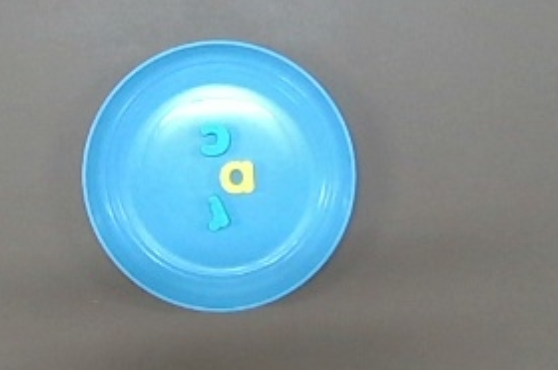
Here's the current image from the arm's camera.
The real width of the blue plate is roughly 19.7 cm.
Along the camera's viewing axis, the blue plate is 57.7 cm out.
